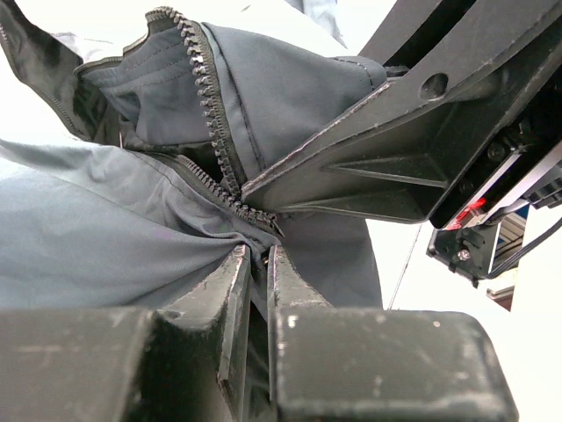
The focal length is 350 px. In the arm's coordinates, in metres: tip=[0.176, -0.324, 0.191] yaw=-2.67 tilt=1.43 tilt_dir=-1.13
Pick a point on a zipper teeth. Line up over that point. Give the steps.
Zipper teeth: pixel (190, 31)
Where the gripper would land: (259, 256)
Offset right in the image ≈ -0.040 m
Offset up in the image ≈ 0.055 m
Image right, in the arm's axes = (cos(yaw), sin(yaw)) = (cos(-2.67), sin(-2.67)) = (-0.891, -0.454)
Image up, in the arm's axes = (-sin(yaw), cos(yaw)) = (0.454, -0.891)
Move = offset right × image right + offset up × image up = -0.040 × (-0.891, -0.454) + 0.055 × (0.454, -0.891) = (0.061, -0.031) m
New position = tip + move = (0.176, -0.324) + (0.061, -0.031) = (0.237, -0.355) m
Length of the move = √(0.061² + (-0.031)²) = 0.068 m
Lined up to begin with (within 0.02 m)? 0.068 ≥ 0.02, so no
